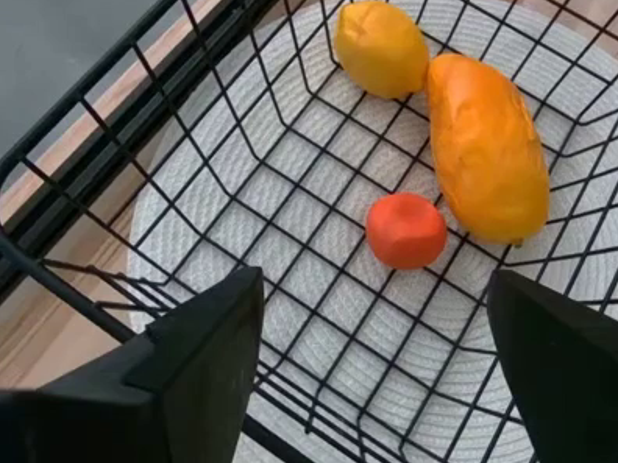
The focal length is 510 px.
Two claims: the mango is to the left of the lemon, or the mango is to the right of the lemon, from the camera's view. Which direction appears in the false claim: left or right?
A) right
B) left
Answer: B)
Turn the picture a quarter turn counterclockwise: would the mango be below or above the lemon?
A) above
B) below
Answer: A)
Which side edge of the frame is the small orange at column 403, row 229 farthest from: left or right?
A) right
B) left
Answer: B)
